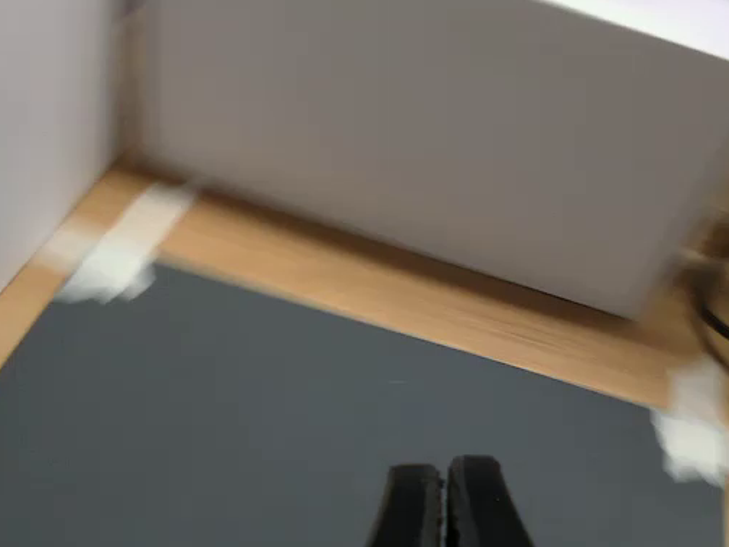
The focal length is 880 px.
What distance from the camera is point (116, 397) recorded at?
470 millimetres

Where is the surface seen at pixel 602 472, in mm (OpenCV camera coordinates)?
(130, 109, 477)

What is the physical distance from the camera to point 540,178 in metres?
0.511

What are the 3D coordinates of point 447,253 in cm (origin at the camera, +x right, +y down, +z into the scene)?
(5.4, -1.3, 57.0)

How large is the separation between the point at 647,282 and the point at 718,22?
159 mm

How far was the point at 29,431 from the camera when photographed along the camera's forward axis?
447 mm

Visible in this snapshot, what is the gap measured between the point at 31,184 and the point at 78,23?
90 millimetres

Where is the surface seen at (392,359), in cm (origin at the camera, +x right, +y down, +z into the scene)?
(1.6, 5.0, 51.1)

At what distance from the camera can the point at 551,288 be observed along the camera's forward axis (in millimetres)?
565

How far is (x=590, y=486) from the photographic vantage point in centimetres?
46.9

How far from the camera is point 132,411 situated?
466 mm

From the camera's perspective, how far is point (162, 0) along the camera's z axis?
507 mm

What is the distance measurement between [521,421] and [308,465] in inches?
4.87

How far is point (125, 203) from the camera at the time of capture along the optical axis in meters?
0.567

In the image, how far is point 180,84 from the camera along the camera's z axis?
543 millimetres

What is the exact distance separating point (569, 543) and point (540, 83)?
24.1 cm

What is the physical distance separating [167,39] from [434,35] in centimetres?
16.2

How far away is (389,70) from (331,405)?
0.189 metres

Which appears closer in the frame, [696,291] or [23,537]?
[23,537]
